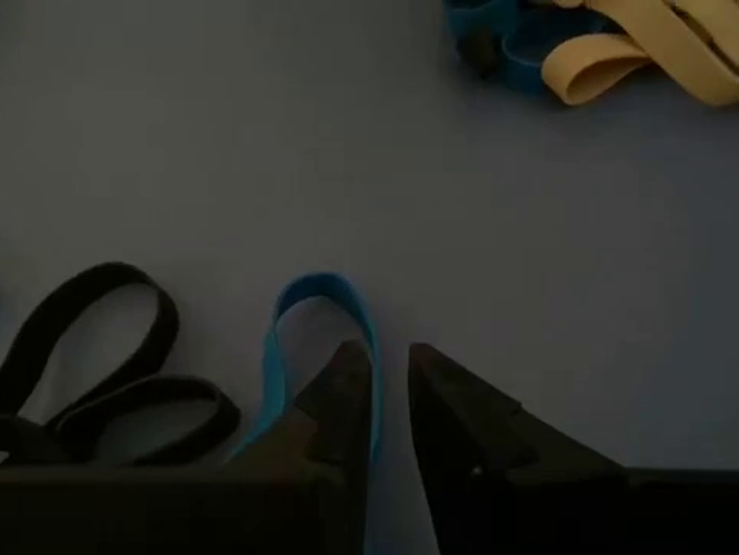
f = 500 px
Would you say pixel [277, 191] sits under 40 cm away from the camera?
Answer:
yes
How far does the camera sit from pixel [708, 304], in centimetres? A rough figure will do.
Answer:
about 17 cm
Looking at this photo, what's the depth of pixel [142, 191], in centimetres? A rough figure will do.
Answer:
about 22 cm
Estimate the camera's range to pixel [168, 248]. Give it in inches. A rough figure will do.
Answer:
about 8 in
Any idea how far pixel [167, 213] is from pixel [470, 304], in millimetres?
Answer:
about 133 mm
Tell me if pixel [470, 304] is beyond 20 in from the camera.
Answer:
no
